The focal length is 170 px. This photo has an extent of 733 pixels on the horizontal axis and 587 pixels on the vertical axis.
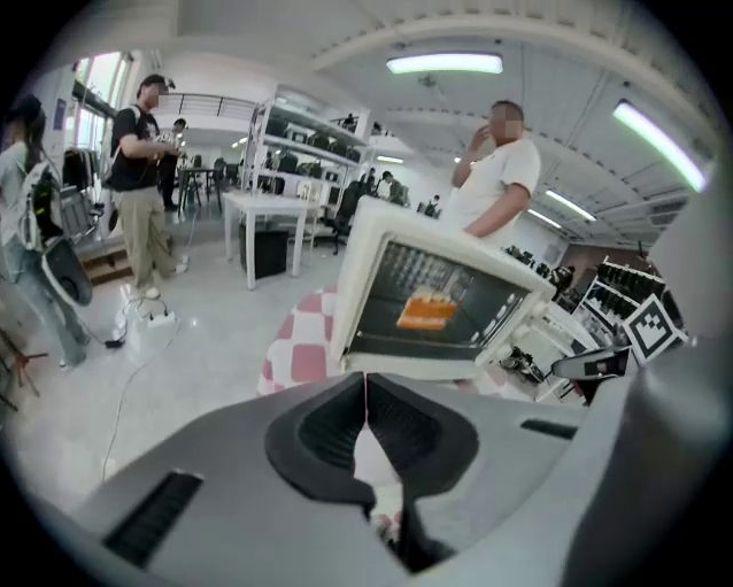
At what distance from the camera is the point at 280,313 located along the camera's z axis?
134.8 cm

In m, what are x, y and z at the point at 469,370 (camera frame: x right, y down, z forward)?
(0.244, 0.184, 0.358)

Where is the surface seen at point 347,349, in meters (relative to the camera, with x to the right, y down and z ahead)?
(-0.032, 0.097, 0.289)

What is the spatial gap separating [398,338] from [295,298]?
1.44 metres

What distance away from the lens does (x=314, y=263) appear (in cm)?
223.6

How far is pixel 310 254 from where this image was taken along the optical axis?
2.19 metres

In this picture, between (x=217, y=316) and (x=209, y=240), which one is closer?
(x=217, y=316)

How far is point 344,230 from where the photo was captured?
250.9cm

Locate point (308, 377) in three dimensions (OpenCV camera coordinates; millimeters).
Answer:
(-99, 145, 273)

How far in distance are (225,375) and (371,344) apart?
1.02m

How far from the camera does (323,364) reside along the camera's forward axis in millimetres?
303

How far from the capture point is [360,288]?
0.706 feet

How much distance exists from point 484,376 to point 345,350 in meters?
0.39

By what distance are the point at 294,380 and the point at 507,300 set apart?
0.44 m

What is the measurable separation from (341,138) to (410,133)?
2.32 m

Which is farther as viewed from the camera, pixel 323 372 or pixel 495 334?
pixel 495 334

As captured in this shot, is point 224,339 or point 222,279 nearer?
point 224,339

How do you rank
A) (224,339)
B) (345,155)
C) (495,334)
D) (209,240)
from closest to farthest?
(495,334) → (224,339) → (209,240) → (345,155)

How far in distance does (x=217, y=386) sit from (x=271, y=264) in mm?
1265

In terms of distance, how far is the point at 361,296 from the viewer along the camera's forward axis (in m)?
0.22

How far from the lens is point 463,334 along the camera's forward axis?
0.35 m

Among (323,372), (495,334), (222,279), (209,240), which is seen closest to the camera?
(323,372)

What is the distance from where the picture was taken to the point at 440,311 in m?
0.31
